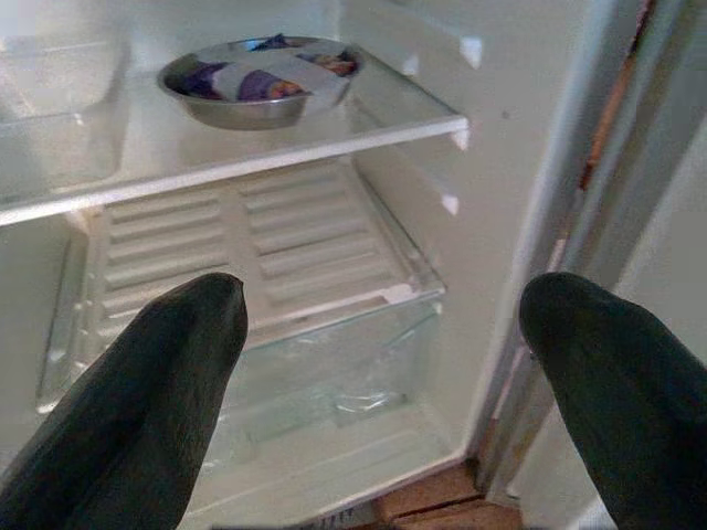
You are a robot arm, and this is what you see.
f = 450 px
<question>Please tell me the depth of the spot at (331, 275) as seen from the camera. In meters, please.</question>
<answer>0.408 m</answer>
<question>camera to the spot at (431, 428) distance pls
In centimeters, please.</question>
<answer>55.7 cm</answer>
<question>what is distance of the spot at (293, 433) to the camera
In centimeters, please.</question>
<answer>54.5 cm</answer>
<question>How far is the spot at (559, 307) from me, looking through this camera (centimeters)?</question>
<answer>9.0 cm</answer>
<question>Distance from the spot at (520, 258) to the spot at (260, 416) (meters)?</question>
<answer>0.343 m</answer>
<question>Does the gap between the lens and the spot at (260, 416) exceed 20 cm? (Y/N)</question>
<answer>Y</answer>
